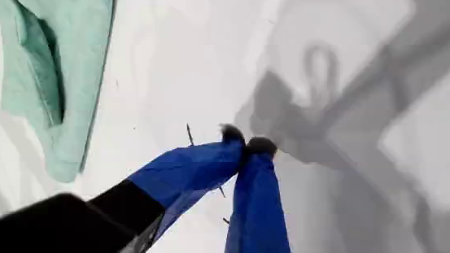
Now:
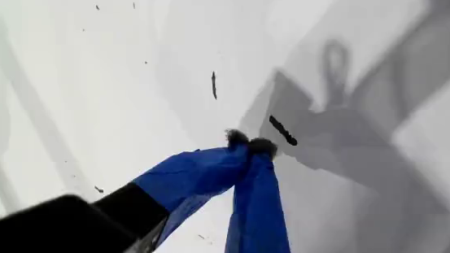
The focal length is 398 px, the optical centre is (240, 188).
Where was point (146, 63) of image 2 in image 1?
[135, 128]
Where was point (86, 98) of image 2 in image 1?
[94, 173]
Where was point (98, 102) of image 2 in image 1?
[104, 173]
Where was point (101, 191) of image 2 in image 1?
out of view
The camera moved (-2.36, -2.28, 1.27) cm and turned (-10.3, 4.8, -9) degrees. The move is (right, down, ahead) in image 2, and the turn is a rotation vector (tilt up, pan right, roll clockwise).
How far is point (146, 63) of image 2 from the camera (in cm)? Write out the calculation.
Same point in image 1: (135, 128)
Lens distortion: small
With the camera's turn undone = (135, 128) rotated by (10.3, -4.8, 9) degrees = (110, 30)
Parallax in x = 110 − 146 = -36 px
Pixels from centre = 110 − 240 = -130 px
Depth = (focal length × move right − pixels from centre × move ahead) ÷ parallax = (398 × (-2.36) − (-130) × 1.27) ÷ (-36) = (-939.28 − (-165.1)) ÷ (-36) = -774.18 ÷ (-36) = 21.5 cm
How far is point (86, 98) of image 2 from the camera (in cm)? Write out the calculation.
Same point in image 1: (94, 173)
Lens distortion: small
With the camera's turn undone = (94, 173) rotated by (10.3, -4.8, 9) degrees = (60, 71)
Parallax in y = 71 − 98 = -27 px
Pixels from centre = 71 − 188 = -117 px
Depth = (focal length × move down − pixels from centre × move ahead) ÷ parallax = (398 × (-2.28) − (-117) × 1.27) ÷ (-27) = (-907.44 − (-148.59)) ÷ (-27) = -758.85 ÷ (-27) = 28.1 cm
